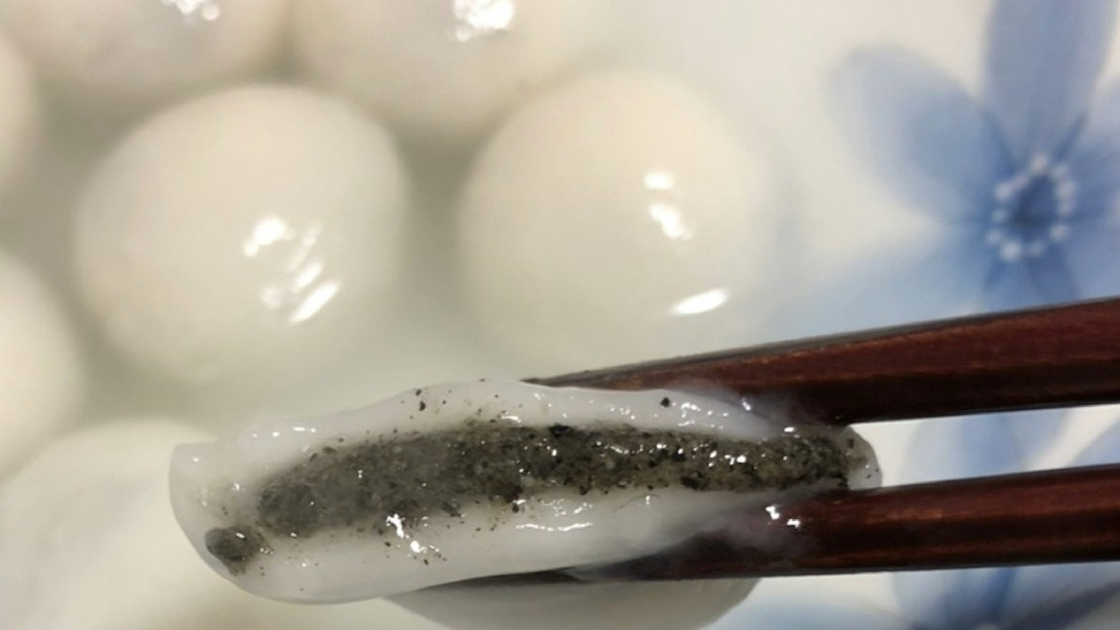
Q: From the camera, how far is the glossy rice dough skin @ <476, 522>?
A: 111 mm
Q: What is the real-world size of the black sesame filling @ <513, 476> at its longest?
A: 41 mm
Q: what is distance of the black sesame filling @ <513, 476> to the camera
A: 111 mm
